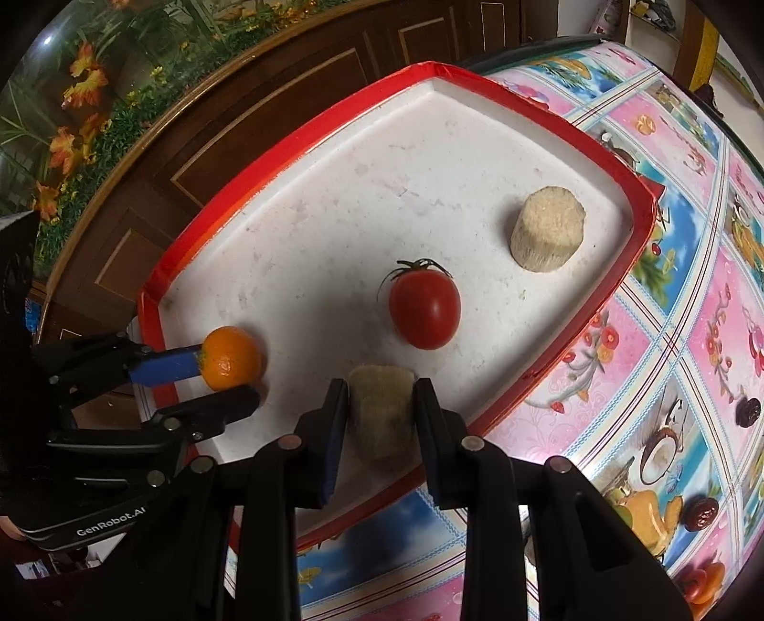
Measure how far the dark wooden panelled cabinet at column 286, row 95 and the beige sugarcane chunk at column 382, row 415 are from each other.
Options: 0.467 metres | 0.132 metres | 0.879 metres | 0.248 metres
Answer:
0.879 metres
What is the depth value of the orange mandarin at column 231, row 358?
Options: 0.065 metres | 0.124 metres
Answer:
0.124 metres
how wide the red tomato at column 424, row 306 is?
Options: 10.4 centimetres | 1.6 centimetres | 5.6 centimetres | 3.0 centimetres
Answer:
3.0 centimetres
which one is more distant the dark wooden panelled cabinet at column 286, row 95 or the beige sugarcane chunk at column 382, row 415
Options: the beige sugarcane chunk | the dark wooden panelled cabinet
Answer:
the dark wooden panelled cabinet
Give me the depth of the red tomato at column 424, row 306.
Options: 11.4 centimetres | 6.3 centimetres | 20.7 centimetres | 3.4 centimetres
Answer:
11.4 centimetres
